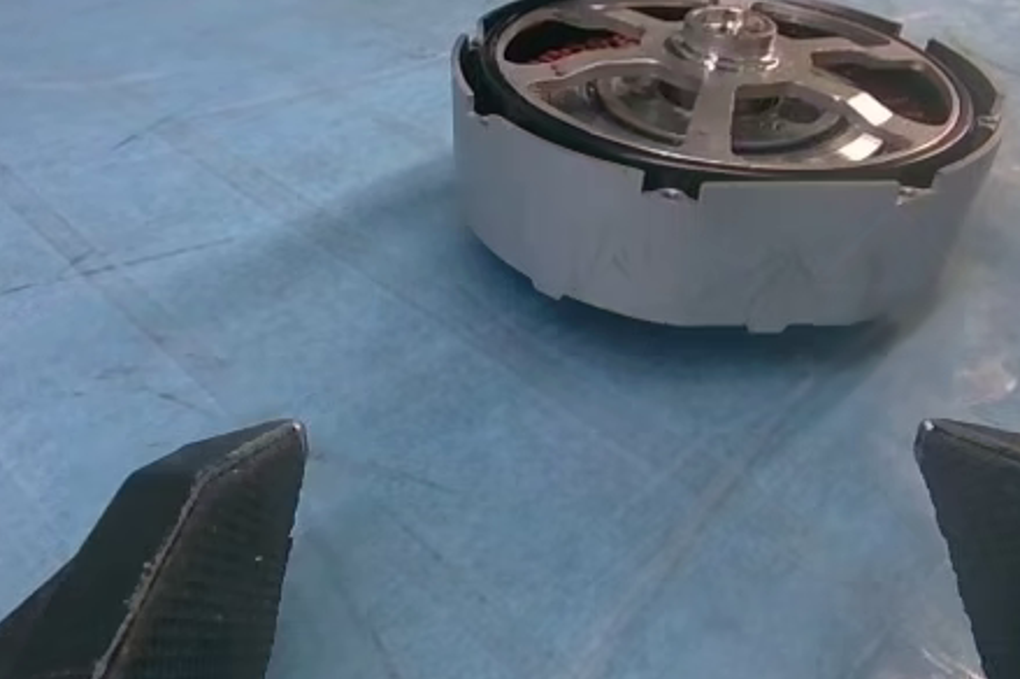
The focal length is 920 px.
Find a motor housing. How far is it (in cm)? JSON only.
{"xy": [716, 219], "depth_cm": 12.4}
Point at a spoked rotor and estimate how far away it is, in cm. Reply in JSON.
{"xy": [740, 68], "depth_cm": 14.5}
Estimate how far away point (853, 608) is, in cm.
11.1
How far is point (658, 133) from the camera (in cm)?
13.4
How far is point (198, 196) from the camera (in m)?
0.185
